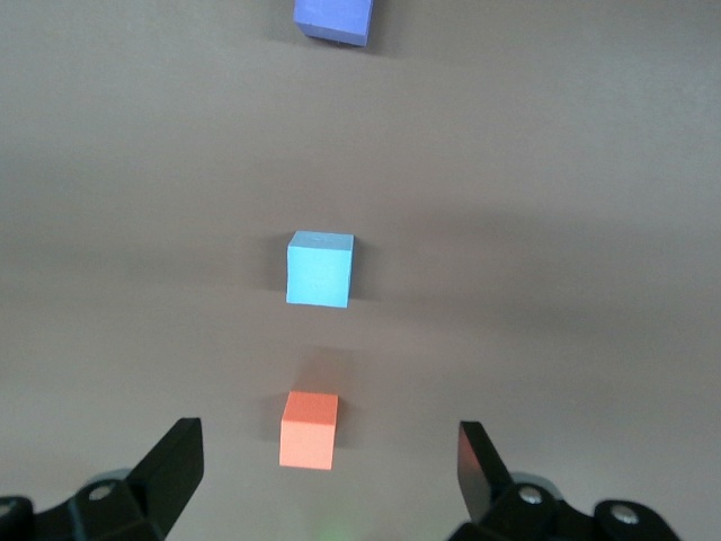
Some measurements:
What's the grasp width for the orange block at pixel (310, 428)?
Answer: 6.1 centimetres
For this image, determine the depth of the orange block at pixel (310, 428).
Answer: 48.8 centimetres
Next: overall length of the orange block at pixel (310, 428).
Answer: 8.6 centimetres
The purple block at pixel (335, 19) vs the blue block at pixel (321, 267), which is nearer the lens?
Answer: The purple block
